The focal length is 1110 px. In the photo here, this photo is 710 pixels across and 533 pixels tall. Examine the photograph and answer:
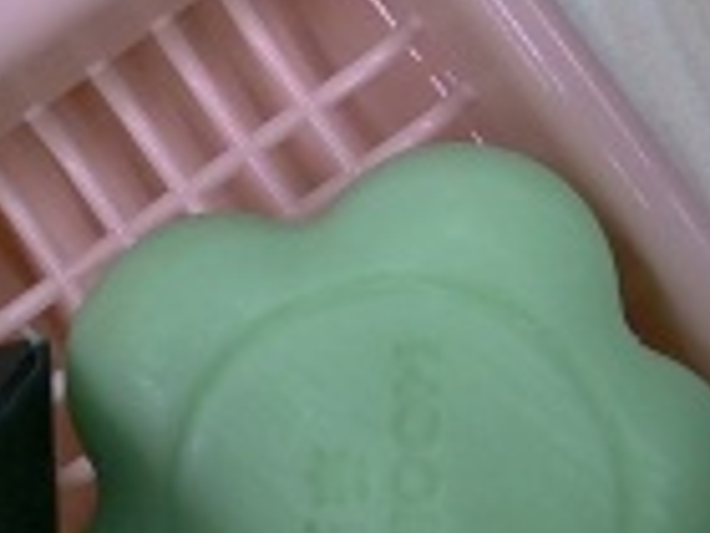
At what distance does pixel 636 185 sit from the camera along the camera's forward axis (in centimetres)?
11.6

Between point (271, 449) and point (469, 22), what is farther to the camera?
point (469, 22)

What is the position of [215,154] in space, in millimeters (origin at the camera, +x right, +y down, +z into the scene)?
(-17, -13, 134)

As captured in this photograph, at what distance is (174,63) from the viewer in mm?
130

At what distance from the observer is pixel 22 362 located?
0.09 m

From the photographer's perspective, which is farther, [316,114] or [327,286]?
[316,114]

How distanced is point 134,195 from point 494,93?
0.145 ft

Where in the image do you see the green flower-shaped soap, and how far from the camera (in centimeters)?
(398,494), 9.3 centimeters

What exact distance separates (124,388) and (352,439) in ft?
0.07

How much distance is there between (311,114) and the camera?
0.13 m

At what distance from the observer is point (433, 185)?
0.10m

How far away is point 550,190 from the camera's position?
101 millimetres

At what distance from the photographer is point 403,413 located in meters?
0.09

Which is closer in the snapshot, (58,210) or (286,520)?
(286,520)

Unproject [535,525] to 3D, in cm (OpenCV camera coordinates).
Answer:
(1.5, 2.2, 9.3)

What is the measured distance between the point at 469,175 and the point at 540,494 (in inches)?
1.13

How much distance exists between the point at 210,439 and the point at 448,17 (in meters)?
0.05

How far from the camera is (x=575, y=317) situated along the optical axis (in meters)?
0.10
